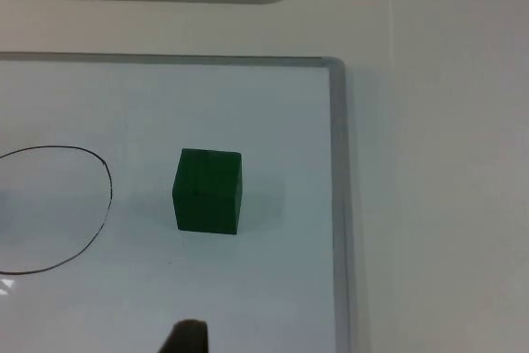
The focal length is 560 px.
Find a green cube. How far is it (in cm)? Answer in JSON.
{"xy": [208, 178], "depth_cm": 44.0}
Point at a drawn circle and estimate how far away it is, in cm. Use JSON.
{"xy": [48, 191], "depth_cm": 51.1}
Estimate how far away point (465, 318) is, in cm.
41.4
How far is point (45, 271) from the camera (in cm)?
45.7
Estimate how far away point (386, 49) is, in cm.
62.8
